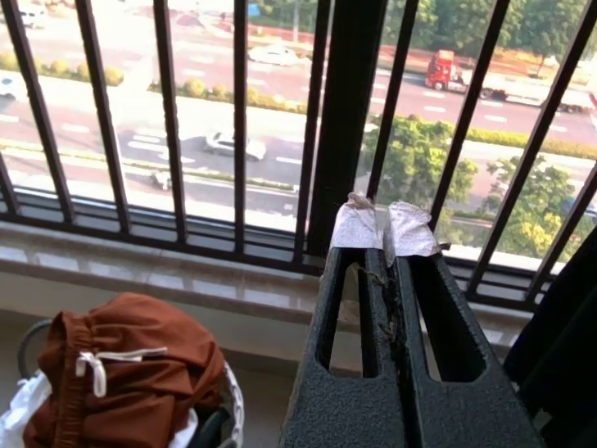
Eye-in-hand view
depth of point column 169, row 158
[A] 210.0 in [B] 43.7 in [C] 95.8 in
B
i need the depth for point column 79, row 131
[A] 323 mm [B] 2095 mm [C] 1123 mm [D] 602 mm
C
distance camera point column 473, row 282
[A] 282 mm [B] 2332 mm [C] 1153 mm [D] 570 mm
C
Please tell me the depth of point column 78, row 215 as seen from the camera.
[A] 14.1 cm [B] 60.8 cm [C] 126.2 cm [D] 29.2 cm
C
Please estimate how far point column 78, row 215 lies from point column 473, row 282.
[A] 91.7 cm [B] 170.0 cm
A
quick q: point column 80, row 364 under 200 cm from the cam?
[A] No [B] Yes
B
